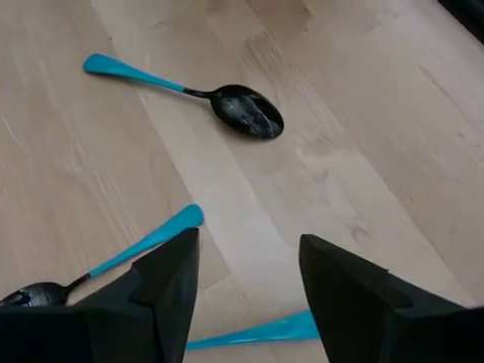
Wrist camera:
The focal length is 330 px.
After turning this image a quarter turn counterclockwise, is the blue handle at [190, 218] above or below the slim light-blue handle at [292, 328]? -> Below
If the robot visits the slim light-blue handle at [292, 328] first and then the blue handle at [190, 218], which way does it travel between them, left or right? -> Left
